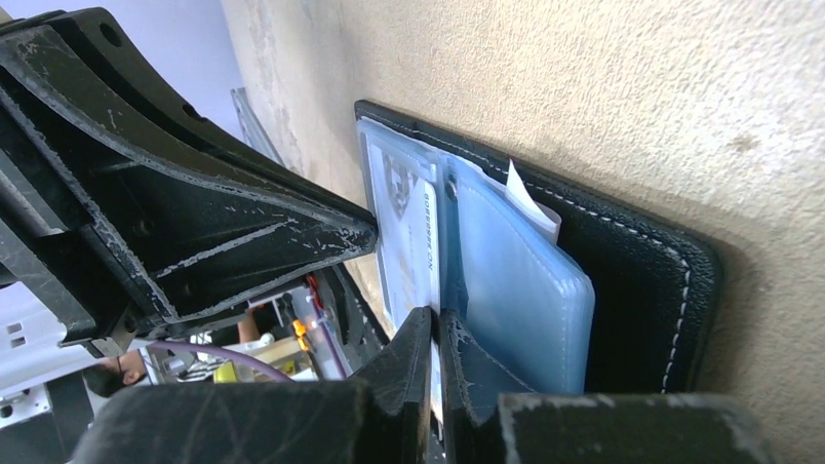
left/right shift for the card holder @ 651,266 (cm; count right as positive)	3.6
